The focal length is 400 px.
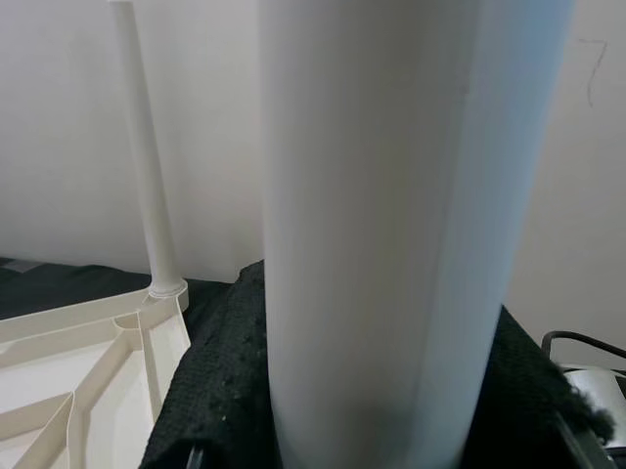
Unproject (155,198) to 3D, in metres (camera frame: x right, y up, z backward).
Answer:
(-0.212, 0.047, -0.518)

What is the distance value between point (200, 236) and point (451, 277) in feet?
2.041

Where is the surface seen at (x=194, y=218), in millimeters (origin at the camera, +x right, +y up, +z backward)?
(-195, 26, -632)

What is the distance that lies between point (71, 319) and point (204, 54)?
1.267ft

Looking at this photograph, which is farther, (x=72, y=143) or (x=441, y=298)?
(x=72, y=143)

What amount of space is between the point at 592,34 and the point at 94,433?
660mm

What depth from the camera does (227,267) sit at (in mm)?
664

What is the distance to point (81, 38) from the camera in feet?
1.736

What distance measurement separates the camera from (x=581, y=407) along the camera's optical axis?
62 mm

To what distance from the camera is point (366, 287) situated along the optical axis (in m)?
0.061

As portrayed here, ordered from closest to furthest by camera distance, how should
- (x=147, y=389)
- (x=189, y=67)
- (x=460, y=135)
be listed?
(x=460, y=135)
(x=147, y=389)
(x=189, y=67)

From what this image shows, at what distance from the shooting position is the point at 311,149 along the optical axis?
2.22 inches

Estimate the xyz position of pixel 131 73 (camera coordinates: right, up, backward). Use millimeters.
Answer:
(-218, 190, -463)

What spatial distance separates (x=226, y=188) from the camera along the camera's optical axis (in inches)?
23.76

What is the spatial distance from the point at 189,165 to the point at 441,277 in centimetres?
58.4

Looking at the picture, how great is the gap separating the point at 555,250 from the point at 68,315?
0.643 meters

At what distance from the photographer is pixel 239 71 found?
1.735ft

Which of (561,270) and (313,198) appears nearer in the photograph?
(313,198)

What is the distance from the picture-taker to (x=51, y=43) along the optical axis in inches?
21.14

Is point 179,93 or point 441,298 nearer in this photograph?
point 441,298

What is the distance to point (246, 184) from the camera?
1.962 ft

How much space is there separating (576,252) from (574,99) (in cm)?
19.9

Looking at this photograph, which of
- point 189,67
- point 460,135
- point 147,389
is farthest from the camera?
point 189,67
